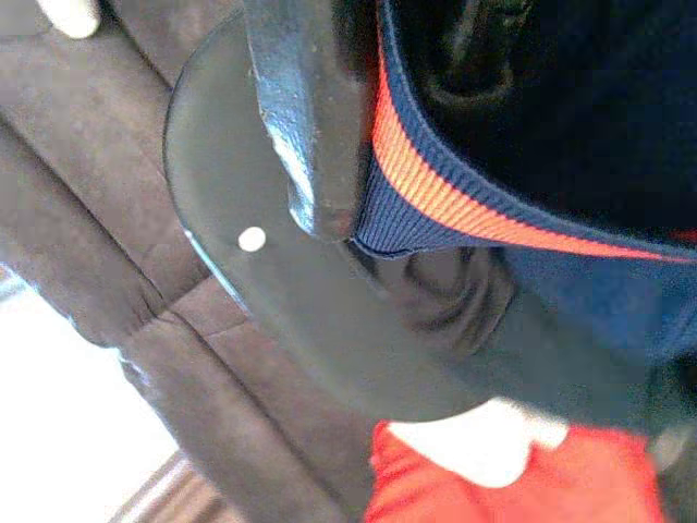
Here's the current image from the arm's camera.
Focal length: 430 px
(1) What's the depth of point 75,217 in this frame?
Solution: 87.5 centimetres.
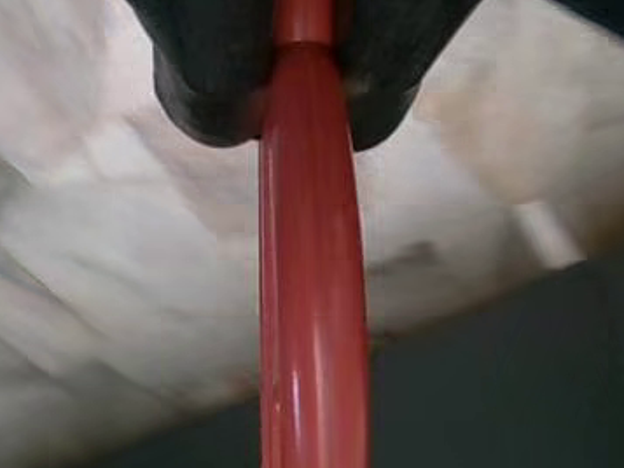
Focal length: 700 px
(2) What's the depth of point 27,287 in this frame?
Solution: 95.7 centimetres.
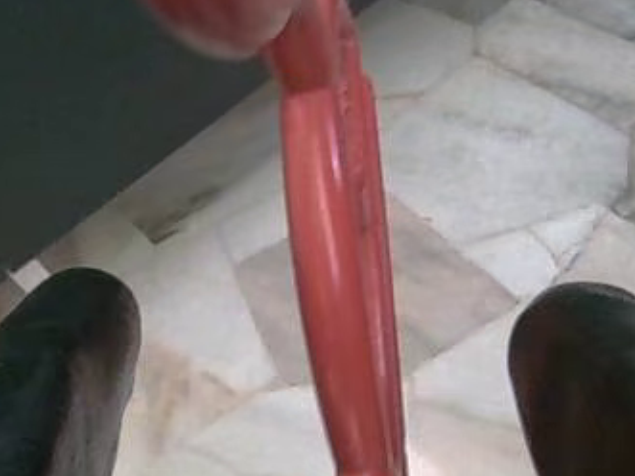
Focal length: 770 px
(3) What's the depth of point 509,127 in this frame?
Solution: 96.0 centimetres.
